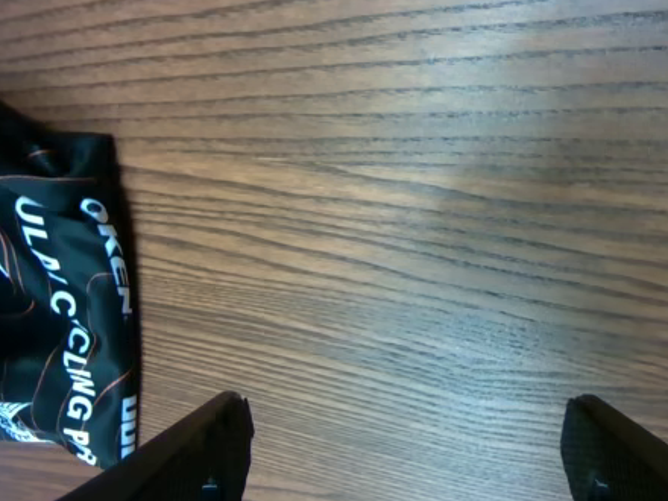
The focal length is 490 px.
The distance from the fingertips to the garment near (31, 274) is 0.216 meters.
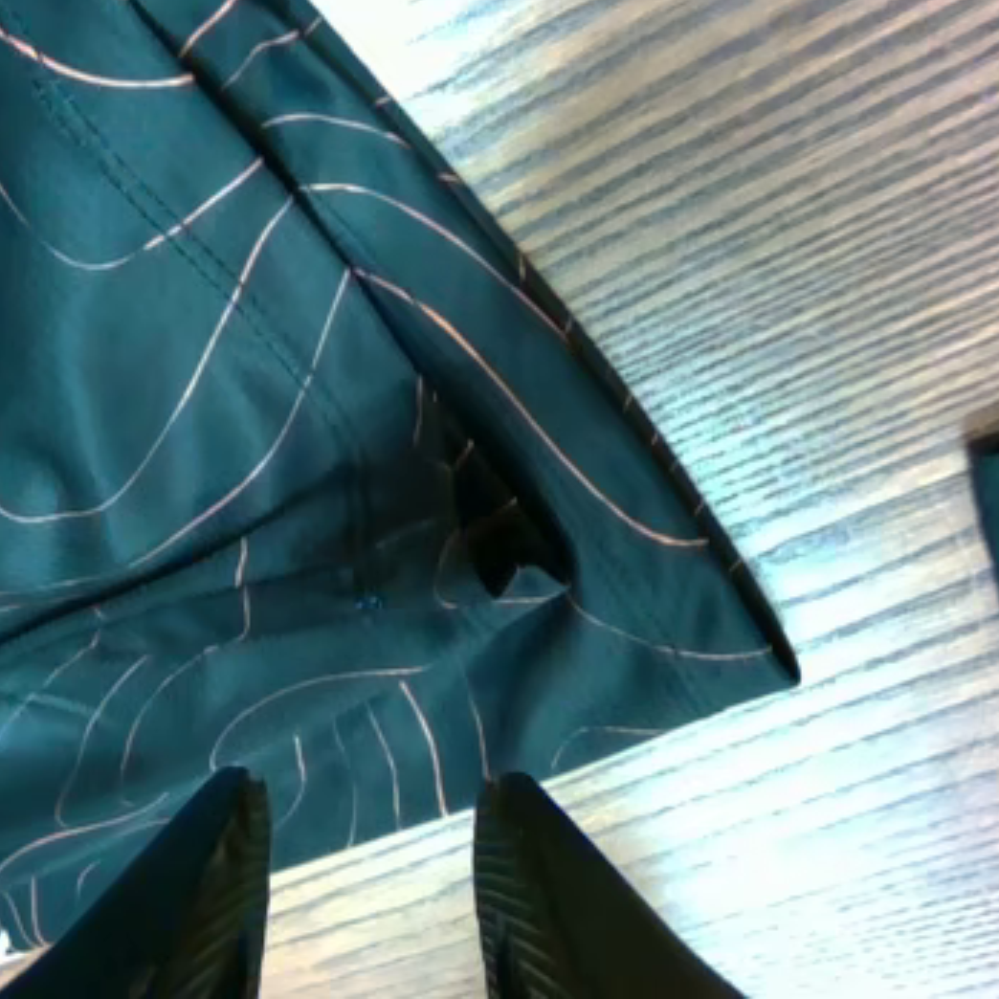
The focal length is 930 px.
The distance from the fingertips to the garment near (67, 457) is 0.098 meters.
